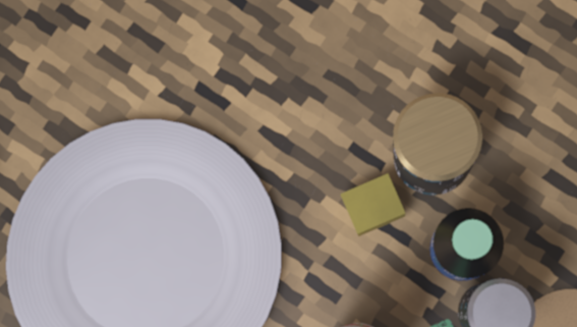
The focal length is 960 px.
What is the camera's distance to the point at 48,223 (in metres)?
0.919

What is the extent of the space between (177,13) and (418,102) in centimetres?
28.1

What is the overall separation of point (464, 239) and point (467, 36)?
25.0 centimetres

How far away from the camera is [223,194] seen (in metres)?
0.905

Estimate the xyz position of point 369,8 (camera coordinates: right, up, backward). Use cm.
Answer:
(7.9, 14.9, -92.6)

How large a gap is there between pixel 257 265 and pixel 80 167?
0.637 feet

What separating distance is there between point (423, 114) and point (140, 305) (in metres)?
0.324

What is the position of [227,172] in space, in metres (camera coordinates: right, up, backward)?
(-0.057, -0.009, -0.905)

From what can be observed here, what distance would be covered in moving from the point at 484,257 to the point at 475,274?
23 millimetres

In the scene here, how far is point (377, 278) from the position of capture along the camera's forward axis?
2.909 feet

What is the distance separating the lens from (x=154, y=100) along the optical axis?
93.6cm

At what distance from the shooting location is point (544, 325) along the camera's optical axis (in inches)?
33.83

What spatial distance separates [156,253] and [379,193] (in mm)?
219

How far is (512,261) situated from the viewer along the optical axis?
87.5 centimetres

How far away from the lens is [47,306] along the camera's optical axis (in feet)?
2.975

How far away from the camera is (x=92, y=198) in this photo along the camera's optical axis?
924mm

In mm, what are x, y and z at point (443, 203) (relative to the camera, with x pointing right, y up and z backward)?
(144, -37, -890)

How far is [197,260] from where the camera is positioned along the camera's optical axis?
904mm
